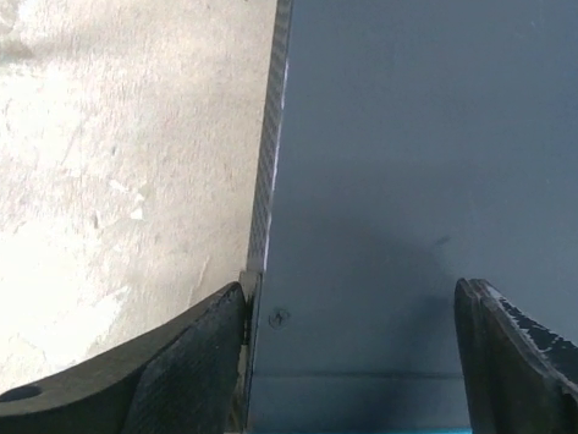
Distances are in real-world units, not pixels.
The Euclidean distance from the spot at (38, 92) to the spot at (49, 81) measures 5 mm.
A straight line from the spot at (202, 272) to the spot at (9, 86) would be 82 mm long.
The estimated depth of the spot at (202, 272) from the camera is 183 mm.
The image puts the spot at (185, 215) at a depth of 183 mm.
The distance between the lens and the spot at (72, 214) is 178 mm.
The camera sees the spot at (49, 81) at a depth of 180 mm.
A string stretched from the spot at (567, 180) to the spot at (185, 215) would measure 129 mm.
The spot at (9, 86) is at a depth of 178 mm.
